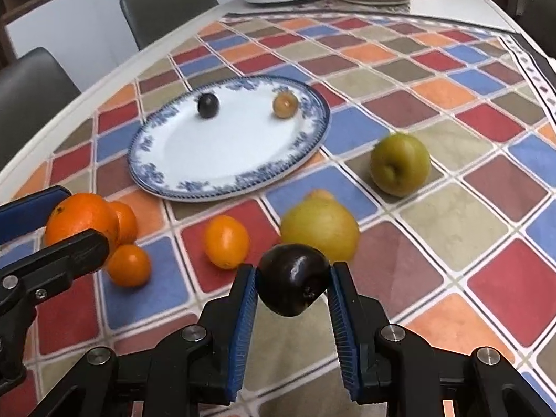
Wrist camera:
- In the picture, would the dark plum at column 294, row 279 be moved right or left to get to the small dark fruit at column 207, row 105?
- Left.
- Does sliding the small dark fruit at column 207, row 105 across to the dark plum at column 294, row 279 bring it closer to the camera or take it farther from the camera?
- Closer.
- With respect to the picture, does the dark plum at column 294, row 279 head down or up to reach the small brown fruit at column 285, row 105?
- Up.
- Is the dark plum at column 294, row 279 narrower than 64mm or not? Return a boolean.
- True
- To be placed on the small dark fruit at column 207, row 105, does the dark plum at column 294, row 279 have to go down or up in the frame?
- Up.
